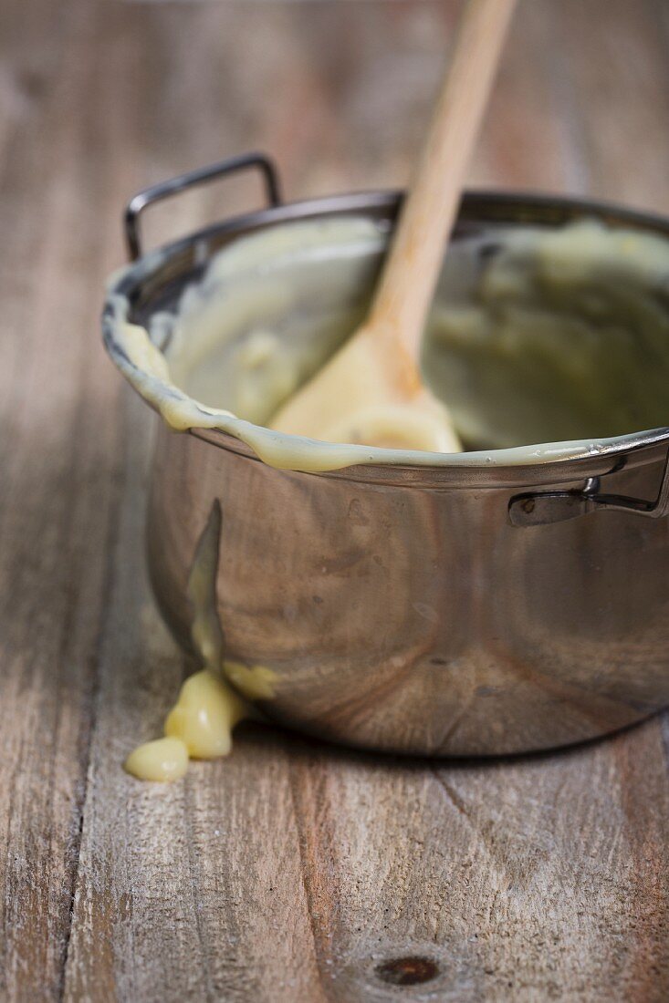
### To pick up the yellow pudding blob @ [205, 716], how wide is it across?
A gripper closing on the yellow pudding blob @ [205, 716] needs an opening of about 2.2 centimeters.

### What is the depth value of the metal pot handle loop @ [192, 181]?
Along the camera's viewing axis, the metal pot handle loop @ [192, 181] is 65.4 centimeters out.

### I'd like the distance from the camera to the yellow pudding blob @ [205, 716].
From the lens, the yellow pudding blob @ [205, 716] is about 58.8 centimeters away.

